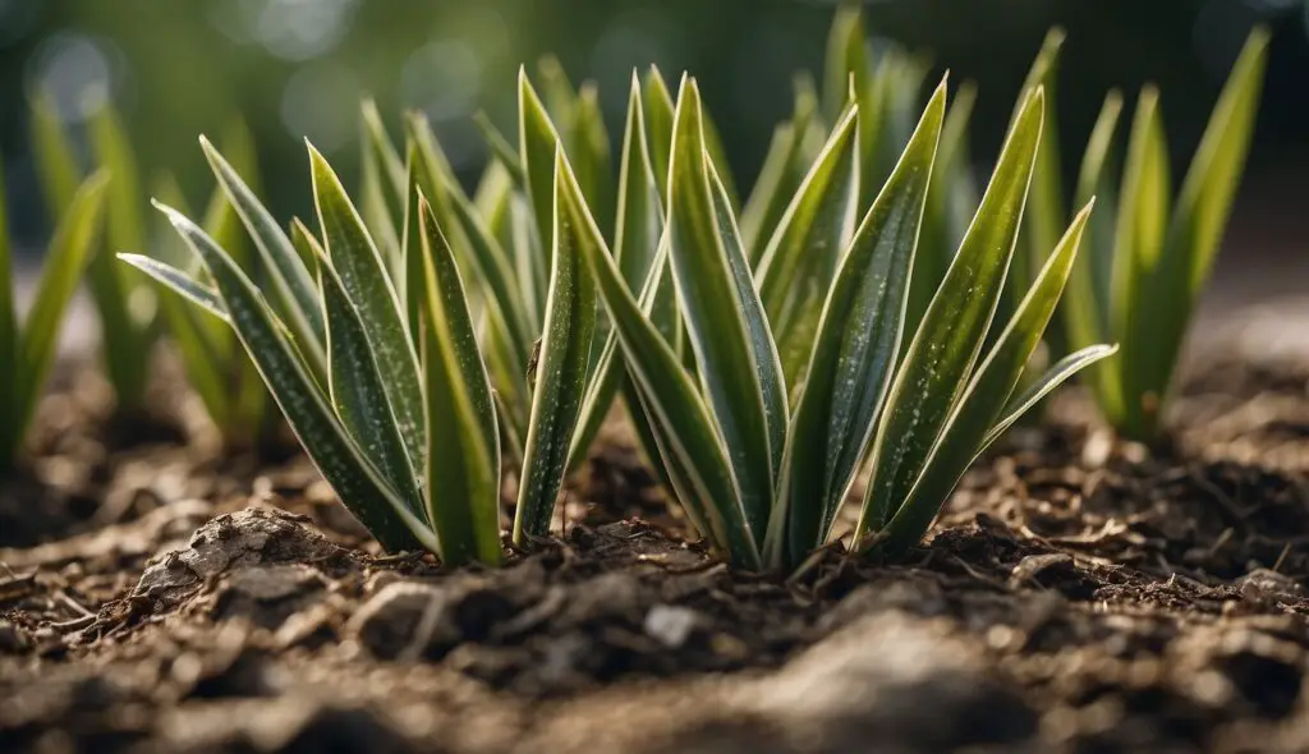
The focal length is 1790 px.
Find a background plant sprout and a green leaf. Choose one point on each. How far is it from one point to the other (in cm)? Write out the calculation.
Background plant sprout: at (1148, 237), depth ≈ 72.6 cm
Green leaf: at (855, 353), depth ≈ 54.5 cm
Offset in the image plane ≈ 14.8 cm
Depth offset = 72.6 - 54.5 = 18.1 cm
Total distance = √(offset in the image plane² + depth offset²) = √(14.8² + 18.1²) = 23.4 cm
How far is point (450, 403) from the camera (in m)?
0.48
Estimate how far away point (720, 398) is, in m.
0.52
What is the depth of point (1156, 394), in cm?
74.2
